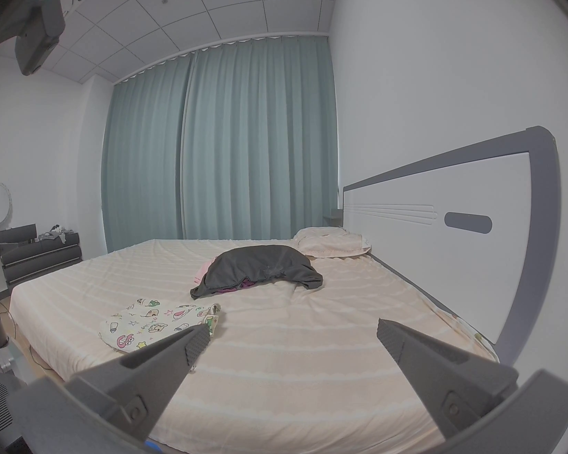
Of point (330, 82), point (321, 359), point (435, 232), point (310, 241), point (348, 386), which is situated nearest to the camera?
point (348, 386)

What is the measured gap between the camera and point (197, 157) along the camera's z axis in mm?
1809

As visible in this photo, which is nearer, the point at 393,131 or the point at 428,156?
the point at 428,156

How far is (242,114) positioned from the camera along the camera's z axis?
173.6 centimetres

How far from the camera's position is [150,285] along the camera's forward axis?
2.038ft

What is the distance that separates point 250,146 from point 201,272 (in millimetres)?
1488

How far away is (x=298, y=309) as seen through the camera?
19.37 inches

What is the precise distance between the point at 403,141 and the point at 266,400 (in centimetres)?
88.7

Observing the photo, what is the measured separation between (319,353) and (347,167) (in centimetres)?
144.7

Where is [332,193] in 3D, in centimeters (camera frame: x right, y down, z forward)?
(51.7, -36.5, 187.1)

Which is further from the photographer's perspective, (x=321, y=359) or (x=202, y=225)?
(x=202, y=225)

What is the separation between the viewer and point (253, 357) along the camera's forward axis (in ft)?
1.021

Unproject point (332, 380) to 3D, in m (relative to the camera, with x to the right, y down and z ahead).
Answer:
(0.086, 0.271, 0.246)

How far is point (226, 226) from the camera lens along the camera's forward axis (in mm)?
1872

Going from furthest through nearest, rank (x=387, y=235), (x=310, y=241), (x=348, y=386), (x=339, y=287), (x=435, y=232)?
(x=310, y=241), (x=387, y=235), (x=339, y=287), (x=435, y=232), (x=348, y=386)

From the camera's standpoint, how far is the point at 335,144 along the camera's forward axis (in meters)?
1.767

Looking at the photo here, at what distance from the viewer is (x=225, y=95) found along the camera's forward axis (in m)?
1.730

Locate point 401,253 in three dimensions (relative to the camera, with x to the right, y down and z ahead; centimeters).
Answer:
(47.4, 10.4, 63.2)

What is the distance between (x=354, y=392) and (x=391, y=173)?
796 millimetres

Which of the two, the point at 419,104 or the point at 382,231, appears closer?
the point at 419,104

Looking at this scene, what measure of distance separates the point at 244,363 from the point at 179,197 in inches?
80.93

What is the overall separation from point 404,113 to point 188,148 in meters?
2.042

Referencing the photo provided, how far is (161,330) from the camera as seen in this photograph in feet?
1.090
